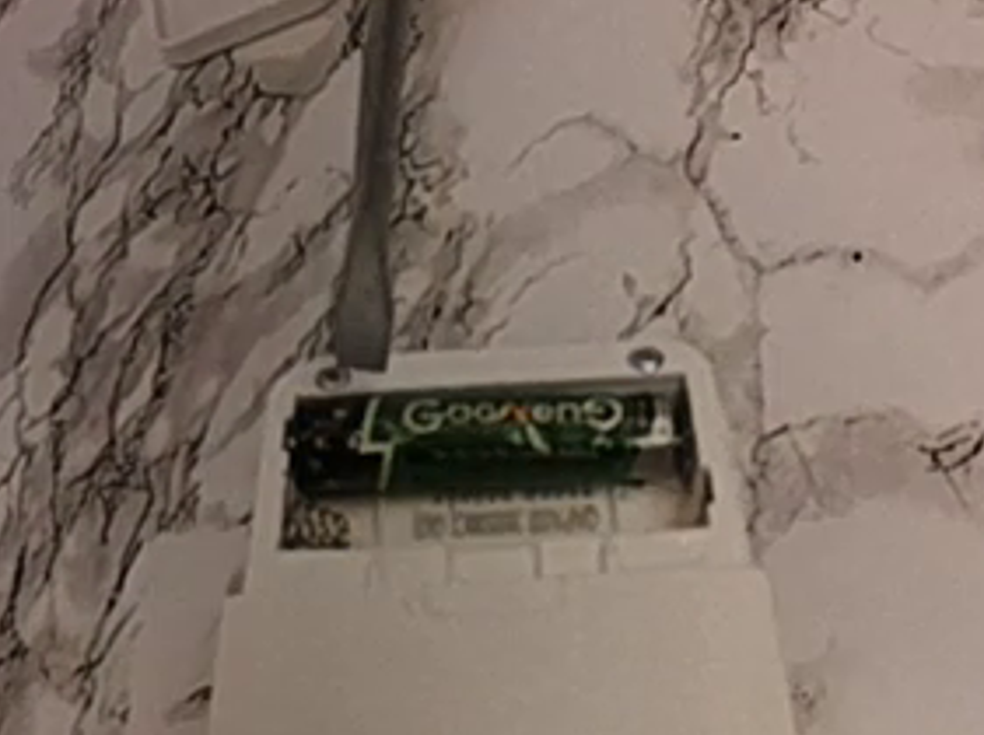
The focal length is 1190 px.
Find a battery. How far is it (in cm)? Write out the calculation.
Position in the image: (558, 439)
Edges: (288, 447), (690, 434)
Apparent size = sqrt((690 - 288)^2 + (447 - 434)^2) = 402 px
Physical size: about 4.5 cm
Depth = focal length * physical size / apparent size = 1190 * 4.5 / 402 = 13.3 cm
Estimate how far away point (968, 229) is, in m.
0.24
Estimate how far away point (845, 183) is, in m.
0.26
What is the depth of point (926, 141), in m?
0.26
